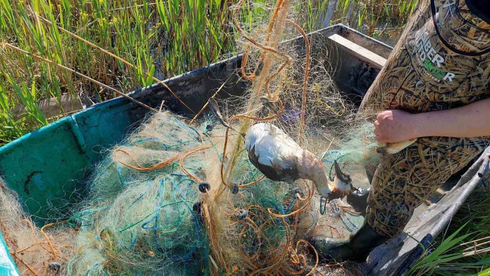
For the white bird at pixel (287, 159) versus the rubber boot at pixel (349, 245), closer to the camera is the white bird.
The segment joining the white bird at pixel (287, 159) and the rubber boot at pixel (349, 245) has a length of 0.60 m.
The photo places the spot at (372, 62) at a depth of 2.24 m.
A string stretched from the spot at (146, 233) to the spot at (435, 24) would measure 1.08 m.
